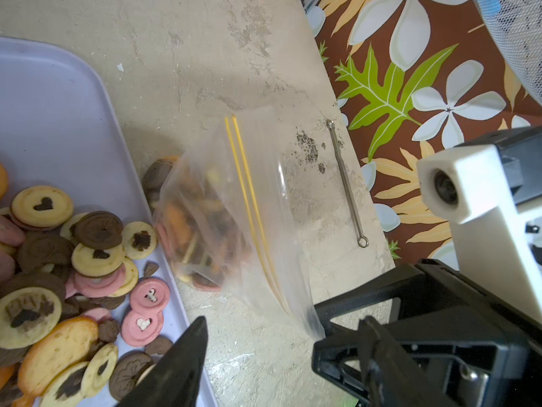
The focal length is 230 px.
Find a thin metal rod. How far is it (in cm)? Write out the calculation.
Pixel: (362, 240)
Endpoints: (327, 119), (364, 247)
Size in the image = sqrt((364 - 327)**2 + (247 - 119)**2) = 133 px
Real size ~ 24.8 cm
Depth = focal length * real size / size in the image = 230 * 24.8 / 133 = 42.9 cm
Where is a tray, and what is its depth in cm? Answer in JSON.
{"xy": [37, 109], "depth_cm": 18.5}
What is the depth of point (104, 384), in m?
0.166
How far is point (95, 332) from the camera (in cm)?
16.4
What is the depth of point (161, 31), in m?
0.277
